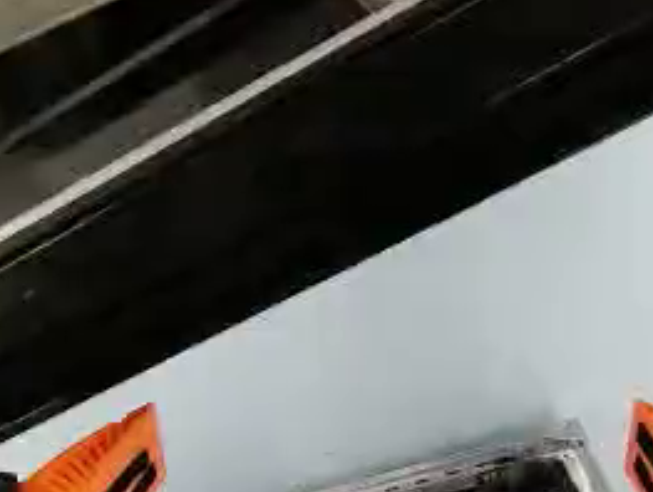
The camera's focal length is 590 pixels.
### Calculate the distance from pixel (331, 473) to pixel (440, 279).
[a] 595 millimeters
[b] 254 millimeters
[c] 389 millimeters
[c] 389 millimeters

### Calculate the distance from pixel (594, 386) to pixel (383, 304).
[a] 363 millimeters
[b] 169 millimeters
[a] 363 millimeters

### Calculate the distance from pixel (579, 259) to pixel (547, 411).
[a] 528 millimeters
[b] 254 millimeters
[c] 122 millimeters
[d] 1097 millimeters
[b] 254 millimeters

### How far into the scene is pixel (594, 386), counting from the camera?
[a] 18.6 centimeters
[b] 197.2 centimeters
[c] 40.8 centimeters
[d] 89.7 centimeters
[d] 89.7 centimeters

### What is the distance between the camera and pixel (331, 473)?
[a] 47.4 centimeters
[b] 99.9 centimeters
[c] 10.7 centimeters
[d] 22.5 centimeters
[b] 99.9 centimeters

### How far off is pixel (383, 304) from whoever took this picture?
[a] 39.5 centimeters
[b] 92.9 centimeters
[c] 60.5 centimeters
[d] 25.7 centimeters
[b] 92.9 centimeters

